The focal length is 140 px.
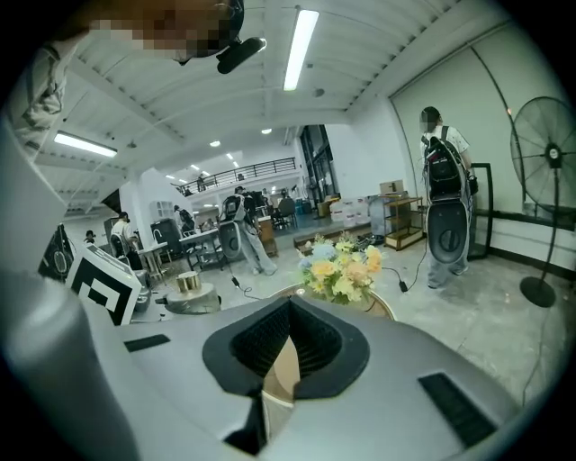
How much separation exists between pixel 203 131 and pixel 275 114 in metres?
1.522

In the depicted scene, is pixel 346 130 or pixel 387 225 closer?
pixel 387 225

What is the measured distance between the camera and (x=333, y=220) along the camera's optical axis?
3299 mm

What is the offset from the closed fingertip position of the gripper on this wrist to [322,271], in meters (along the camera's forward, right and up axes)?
(0.197, 0.086, -0.045)

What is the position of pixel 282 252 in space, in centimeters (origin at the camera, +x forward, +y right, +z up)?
(269.9, -13.5, -46.2)

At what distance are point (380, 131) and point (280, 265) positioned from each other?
3107 millimetres

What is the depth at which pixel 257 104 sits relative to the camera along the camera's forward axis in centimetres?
193.2

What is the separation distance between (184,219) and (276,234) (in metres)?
2.428

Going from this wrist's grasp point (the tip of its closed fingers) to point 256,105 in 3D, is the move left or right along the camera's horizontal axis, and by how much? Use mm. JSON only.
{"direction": "left", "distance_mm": 581}

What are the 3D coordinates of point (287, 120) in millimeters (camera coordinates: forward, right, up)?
(2402, -27, 2306)

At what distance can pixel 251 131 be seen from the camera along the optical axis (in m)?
2.495

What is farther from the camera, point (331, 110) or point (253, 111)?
point (331, 110)

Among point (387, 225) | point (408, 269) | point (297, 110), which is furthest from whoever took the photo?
point (297, 110)

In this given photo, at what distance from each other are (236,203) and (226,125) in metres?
1.986

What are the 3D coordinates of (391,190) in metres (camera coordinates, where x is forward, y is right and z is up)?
(2.083, 1.886, 0.718)

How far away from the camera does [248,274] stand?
202.9 cm

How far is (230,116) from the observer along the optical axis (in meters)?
2.042

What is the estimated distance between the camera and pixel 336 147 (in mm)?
3506

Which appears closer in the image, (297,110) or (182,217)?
(297,110)

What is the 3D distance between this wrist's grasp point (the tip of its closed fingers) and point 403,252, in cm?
209.0

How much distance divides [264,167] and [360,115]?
3347mm

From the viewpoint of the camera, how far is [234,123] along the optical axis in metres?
2.224

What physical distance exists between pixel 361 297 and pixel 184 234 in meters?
3.692

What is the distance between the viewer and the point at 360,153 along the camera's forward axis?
8.872ft

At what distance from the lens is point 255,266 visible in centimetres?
197.5

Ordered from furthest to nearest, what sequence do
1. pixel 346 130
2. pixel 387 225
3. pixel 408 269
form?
pixel 346 130
pixel 387 225
pixel 408 269

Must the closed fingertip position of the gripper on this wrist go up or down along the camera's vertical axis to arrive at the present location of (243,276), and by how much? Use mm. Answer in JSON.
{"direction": "down", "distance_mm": 680}
